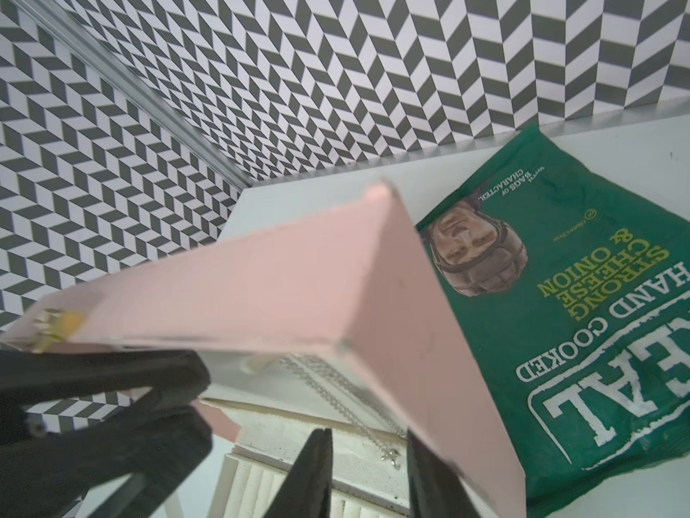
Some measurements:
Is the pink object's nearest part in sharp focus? No, it's somewhat blurry
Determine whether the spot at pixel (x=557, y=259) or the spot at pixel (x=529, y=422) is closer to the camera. the spot at pixel (x=529, y=422)
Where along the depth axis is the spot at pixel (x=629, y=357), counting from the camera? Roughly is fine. 175 mm
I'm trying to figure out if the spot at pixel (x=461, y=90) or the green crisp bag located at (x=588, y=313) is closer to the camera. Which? the green crisp bag located at (x=588, y=313)
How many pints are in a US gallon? There are 8 US pints in a US gallon.
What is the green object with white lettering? A bag of crisps
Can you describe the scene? A pink, box-like object is close to the camera, near dark gripper fingers. Behind it, a green packet and a silvery chain lie on or near a pale surface. The walls have a black and white geometric pattern.
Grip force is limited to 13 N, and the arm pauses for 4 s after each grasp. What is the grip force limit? 13 N
